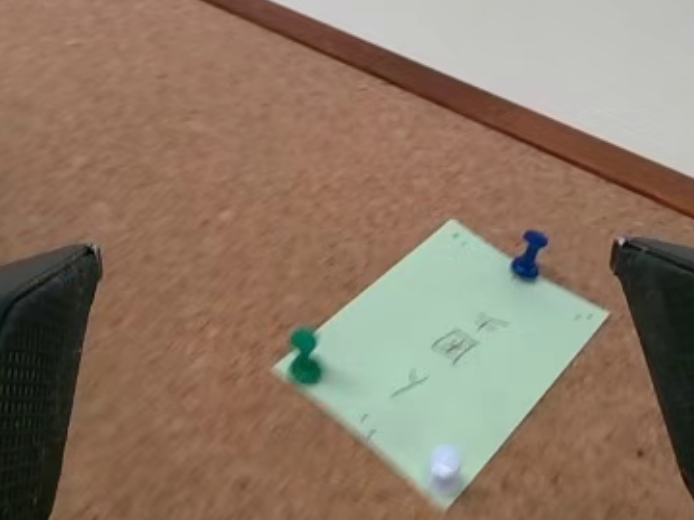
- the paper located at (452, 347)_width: 5 cm.
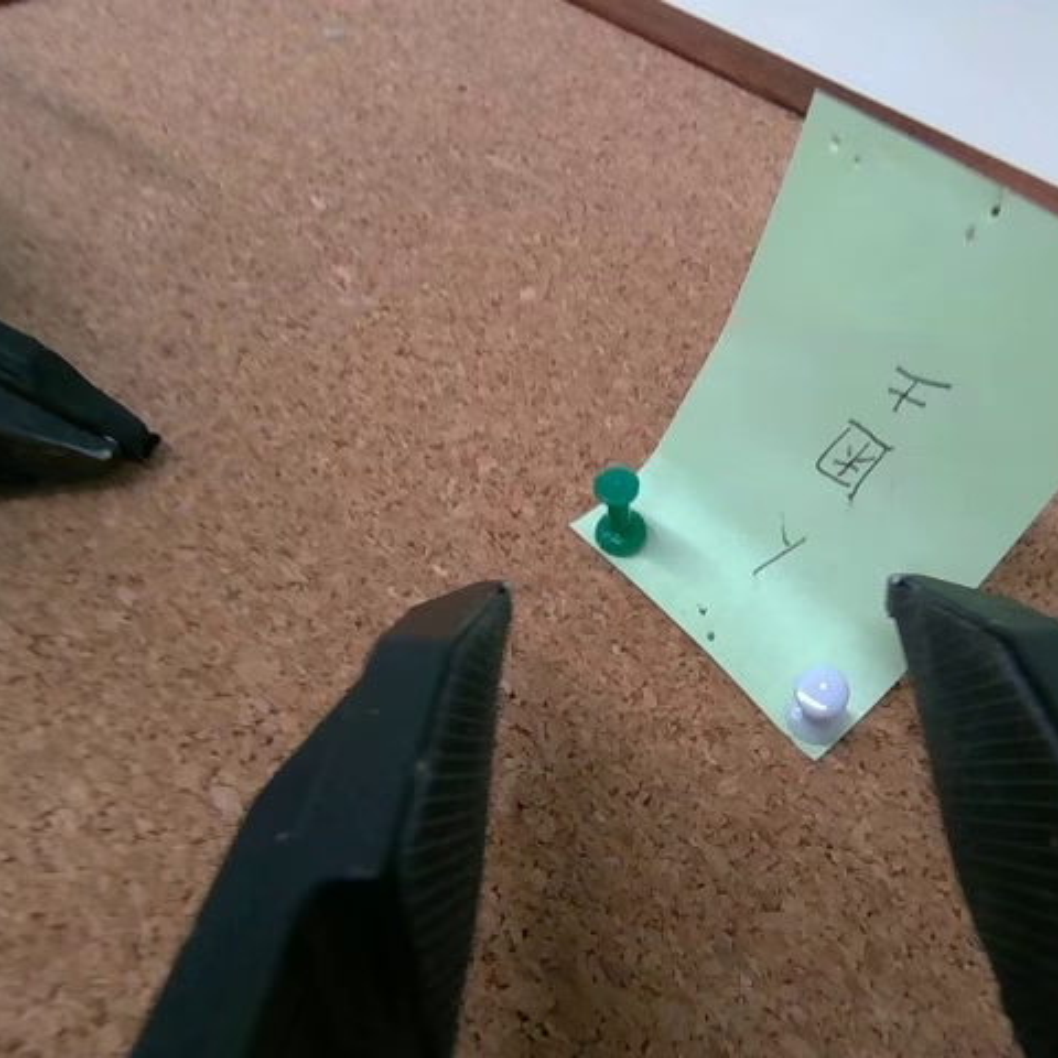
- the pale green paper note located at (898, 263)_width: 5 cm.
